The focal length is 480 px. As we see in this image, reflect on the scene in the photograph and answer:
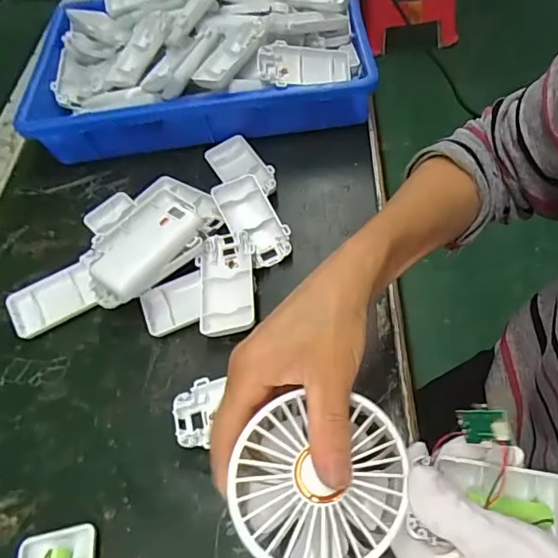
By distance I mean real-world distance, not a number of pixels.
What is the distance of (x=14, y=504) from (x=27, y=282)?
0.190m

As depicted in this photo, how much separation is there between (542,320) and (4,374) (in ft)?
1.492

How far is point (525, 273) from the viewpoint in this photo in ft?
3.821

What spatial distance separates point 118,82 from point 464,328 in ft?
3.259

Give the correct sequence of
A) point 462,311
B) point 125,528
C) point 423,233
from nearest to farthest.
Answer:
point 423,233, point 125,528, point 462,311

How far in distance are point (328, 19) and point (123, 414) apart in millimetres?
465

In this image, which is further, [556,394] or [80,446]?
[80,446]

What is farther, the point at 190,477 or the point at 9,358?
the point at 9,358

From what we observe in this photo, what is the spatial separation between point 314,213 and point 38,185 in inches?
12.28

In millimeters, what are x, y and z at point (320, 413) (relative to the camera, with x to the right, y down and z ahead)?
(22, 64, 229)

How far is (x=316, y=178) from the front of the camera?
0.519m

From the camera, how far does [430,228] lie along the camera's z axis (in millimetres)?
314

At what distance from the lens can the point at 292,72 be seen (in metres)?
0.516

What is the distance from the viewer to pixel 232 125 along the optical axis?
0.539 meters

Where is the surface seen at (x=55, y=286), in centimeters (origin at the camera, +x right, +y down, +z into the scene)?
(-19.1, 0.7, 47.8)

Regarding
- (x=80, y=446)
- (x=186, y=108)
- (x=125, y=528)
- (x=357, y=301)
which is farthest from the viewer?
(x=186, y=108)

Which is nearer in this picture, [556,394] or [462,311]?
[556,394]

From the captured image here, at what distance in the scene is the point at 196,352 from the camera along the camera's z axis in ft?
1.391

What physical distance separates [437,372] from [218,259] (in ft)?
3.132

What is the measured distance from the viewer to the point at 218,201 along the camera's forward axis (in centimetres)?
48.5

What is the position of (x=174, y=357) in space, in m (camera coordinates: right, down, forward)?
(-0.081, 0.066, 0.426)

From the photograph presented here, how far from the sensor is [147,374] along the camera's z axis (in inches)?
16.60

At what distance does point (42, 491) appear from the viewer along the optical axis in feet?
1.257
